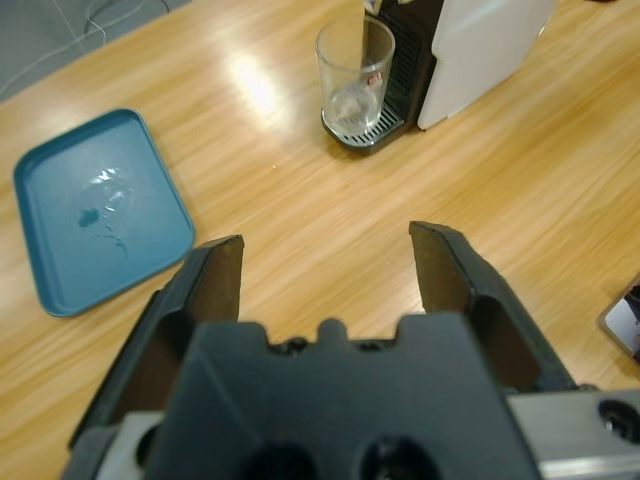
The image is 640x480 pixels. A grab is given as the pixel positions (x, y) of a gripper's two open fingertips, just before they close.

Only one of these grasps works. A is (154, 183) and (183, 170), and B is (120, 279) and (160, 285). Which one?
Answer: A

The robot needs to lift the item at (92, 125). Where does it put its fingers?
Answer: [[20, 241], [42, 231]]

